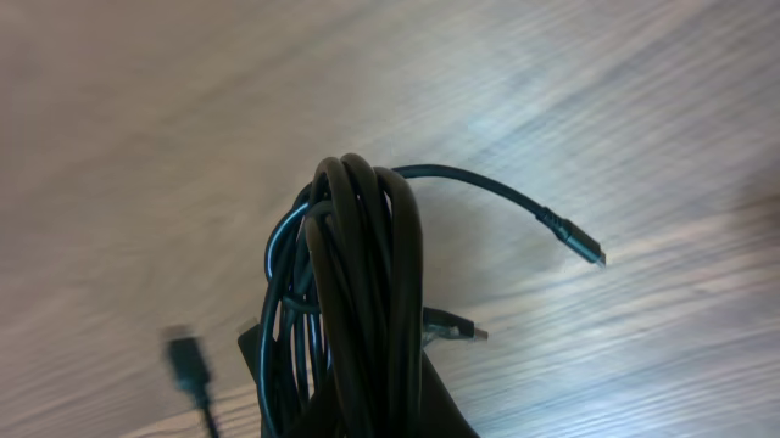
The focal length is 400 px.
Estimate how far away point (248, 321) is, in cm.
28.4
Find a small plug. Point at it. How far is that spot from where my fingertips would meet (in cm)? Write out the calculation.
Where the fingertips would meet: pixel (386, 359), depth ≈ 9.5 cm
Small plug: pixel (567, 231), depth ≈ 24.3 cm
Forward = object depth − fingertip depth = 24.3 − 9.5 = 14.8 cm
Right of the fingertips ≈ 11.0 cm
Down from the fingertips ≈ -2.6 cm
Total distance = √(forward² + right² + down²) = √(14.8² + 11.0² + (-2.6)²) = 18.6 cm
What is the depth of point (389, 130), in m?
0.263
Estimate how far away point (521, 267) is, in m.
0.248
